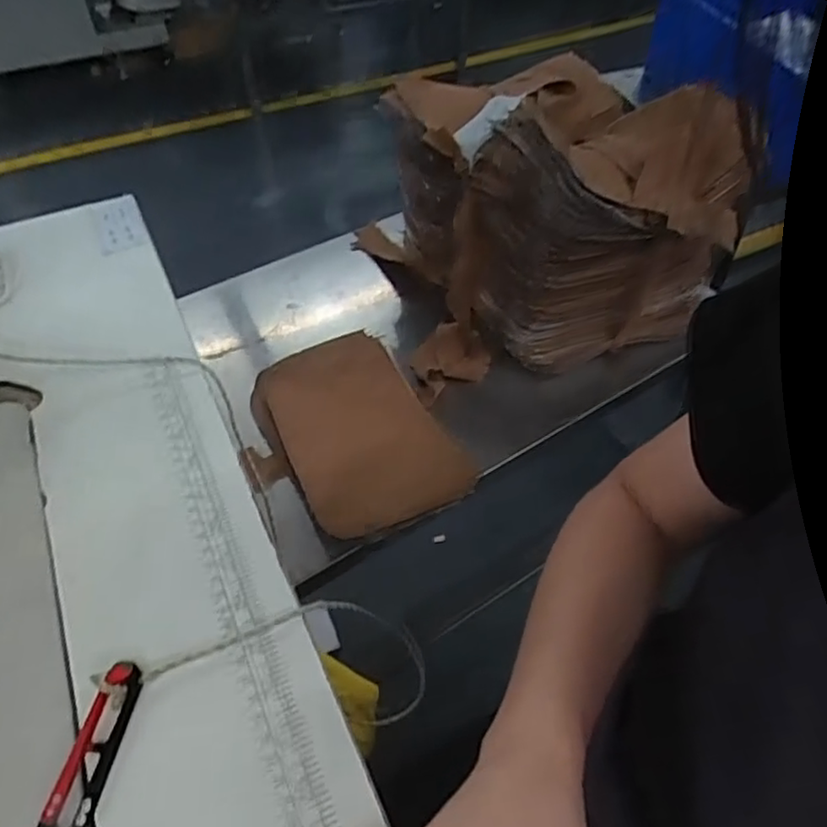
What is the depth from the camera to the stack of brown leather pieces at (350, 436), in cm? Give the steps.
Opposite edges: (281, 359), (407, 522)
Real size across the view ≈ 21.8 cm
Size in pixels = √((407 - 281)² + (522 - 359)²) = 206 px
Focal length ≈ 680 px
Depth = focal length · real size / size in pixels = 680 · 21.8 / 206 = 72.0 cm
